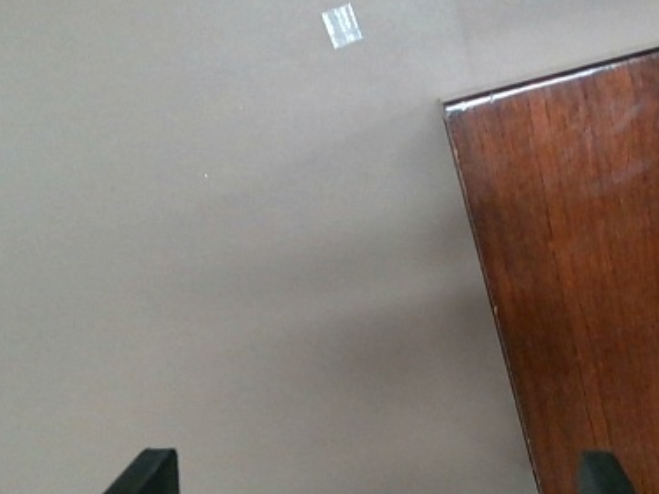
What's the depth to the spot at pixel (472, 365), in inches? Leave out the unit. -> 22.5
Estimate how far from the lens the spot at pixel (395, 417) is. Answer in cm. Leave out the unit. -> 59.1
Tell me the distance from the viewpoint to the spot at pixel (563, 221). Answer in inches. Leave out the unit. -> 13.2
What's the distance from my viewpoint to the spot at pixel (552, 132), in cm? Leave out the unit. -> 32.6
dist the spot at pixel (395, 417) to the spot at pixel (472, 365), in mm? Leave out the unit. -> 81
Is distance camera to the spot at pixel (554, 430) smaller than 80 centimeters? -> yes
